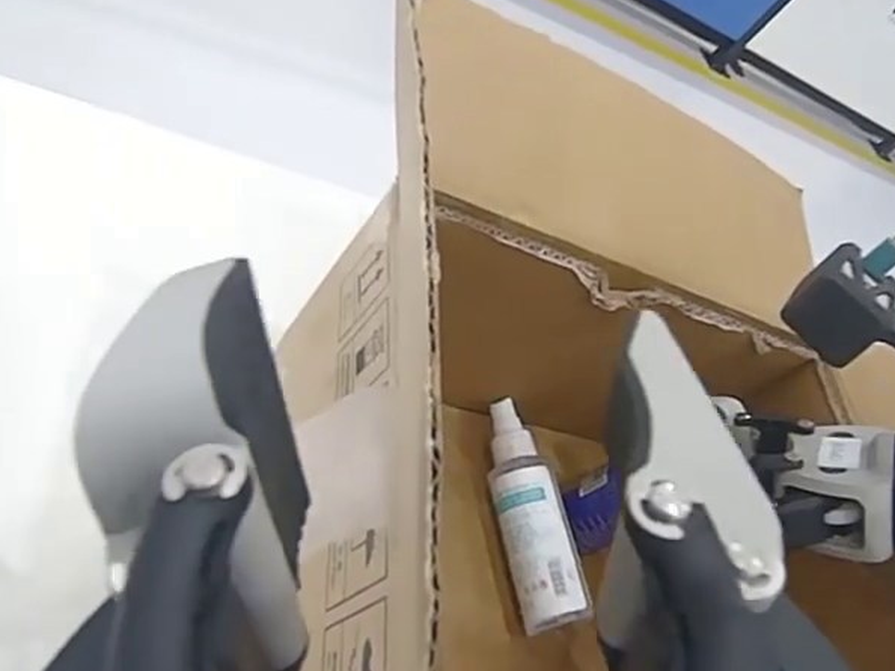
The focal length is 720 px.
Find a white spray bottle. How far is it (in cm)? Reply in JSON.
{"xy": [535, 520], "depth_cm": 40.9}
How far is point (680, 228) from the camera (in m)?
0.406
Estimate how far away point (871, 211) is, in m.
3.262
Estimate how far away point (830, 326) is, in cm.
29.2
